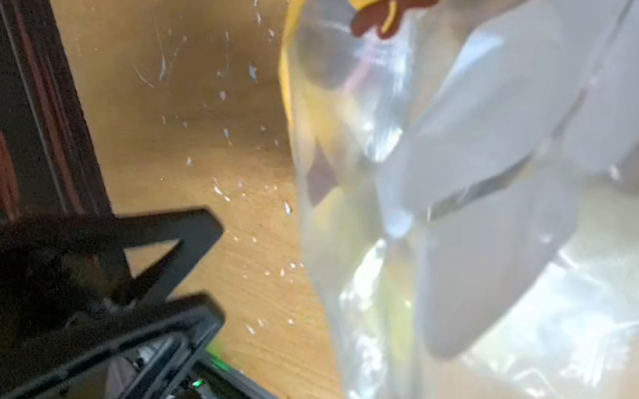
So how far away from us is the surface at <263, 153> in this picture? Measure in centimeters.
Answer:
About 33.7 centimeters.
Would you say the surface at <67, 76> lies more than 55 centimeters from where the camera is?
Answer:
Yep
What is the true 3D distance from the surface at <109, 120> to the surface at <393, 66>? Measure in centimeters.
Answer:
I'd say 54.1 centimeters.
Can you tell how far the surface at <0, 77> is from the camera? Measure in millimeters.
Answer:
Its depth is about 747 millimeters.
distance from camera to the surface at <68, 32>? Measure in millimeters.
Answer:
655 millimeters.
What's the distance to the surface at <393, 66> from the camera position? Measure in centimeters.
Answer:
14.2 centimeters or so.
